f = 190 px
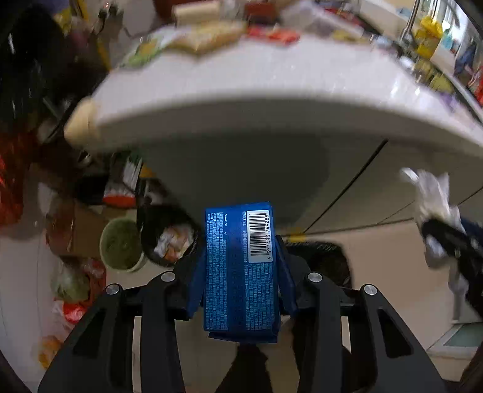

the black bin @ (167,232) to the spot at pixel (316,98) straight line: 0.765 m
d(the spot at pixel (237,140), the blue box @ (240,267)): 0.171 m
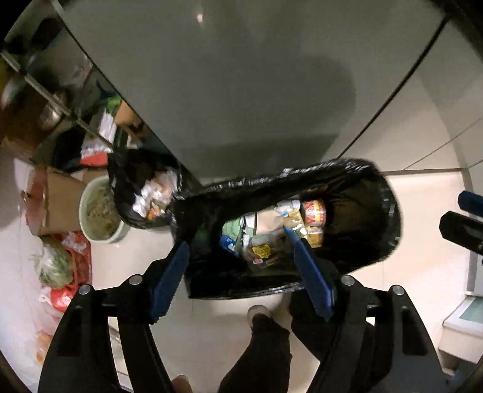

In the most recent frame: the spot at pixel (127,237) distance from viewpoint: 0.677 m
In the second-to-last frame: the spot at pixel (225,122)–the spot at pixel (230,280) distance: 0.135 m
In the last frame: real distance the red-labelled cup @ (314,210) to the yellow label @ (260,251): 0.210 m
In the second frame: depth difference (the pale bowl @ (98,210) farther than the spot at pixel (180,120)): 0.408 m
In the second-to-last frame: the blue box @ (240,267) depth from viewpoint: 0.107 m
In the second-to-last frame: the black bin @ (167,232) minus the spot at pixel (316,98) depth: 0.613 m
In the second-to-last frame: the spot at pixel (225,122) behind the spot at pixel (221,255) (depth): 0.059 m
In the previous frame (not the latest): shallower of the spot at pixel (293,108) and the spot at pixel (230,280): the spot at pixel (230,280)
